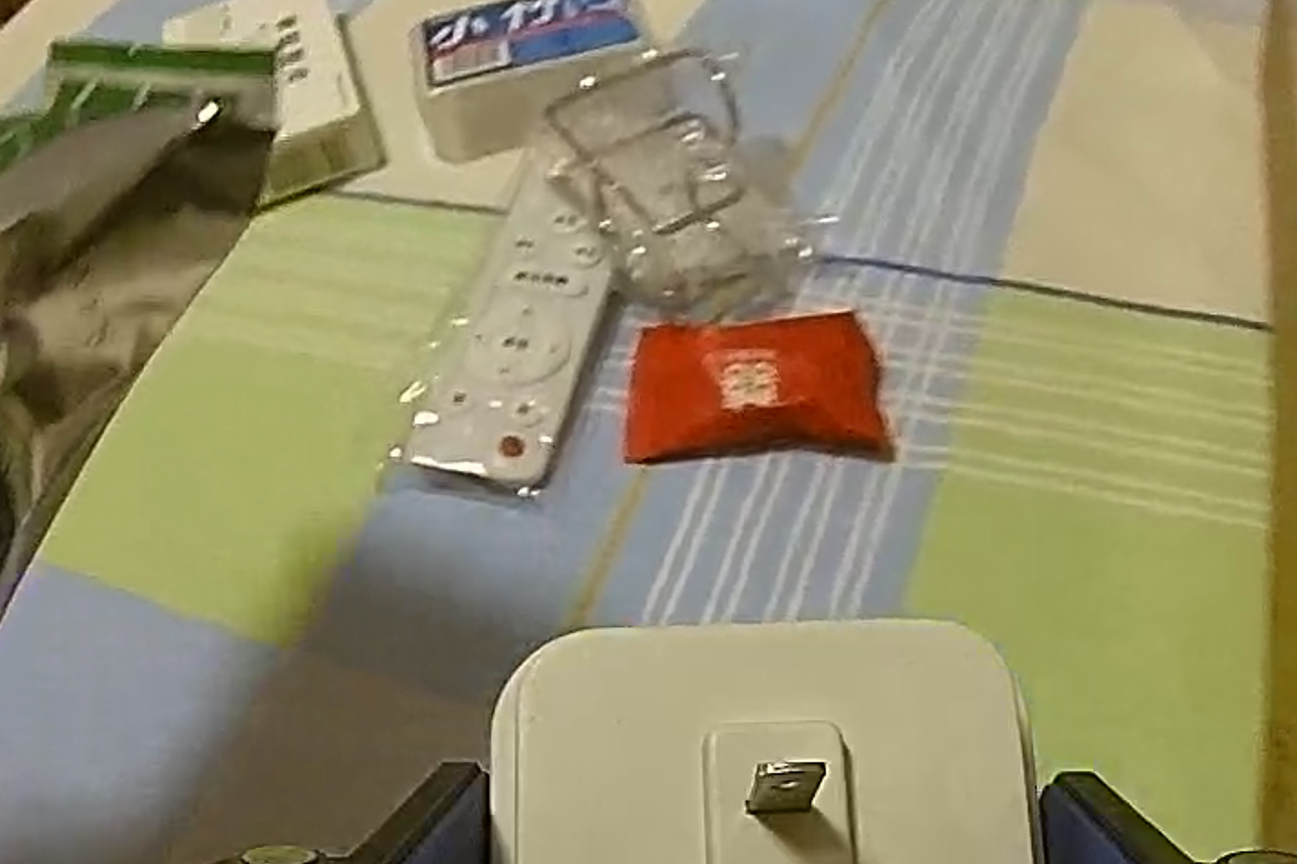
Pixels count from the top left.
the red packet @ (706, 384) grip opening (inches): 1.4
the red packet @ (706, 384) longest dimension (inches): 2.7
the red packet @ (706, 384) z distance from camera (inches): 14.2
